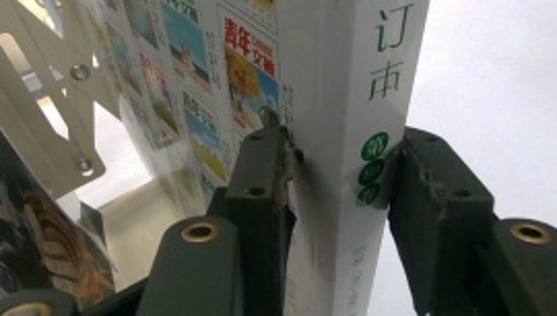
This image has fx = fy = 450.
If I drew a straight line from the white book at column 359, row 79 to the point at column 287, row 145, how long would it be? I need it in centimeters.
2.8 cm.

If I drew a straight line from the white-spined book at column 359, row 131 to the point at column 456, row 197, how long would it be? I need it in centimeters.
2.2 cm.

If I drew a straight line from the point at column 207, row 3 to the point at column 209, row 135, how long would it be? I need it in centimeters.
6.2 cm.

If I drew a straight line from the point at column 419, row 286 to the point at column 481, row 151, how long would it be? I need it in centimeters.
23.9 cm.

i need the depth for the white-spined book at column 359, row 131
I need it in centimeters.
8.6 cm.

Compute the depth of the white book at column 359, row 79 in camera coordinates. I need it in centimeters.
8.0 cm.

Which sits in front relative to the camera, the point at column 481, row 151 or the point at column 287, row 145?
The point at column 287, row 145.

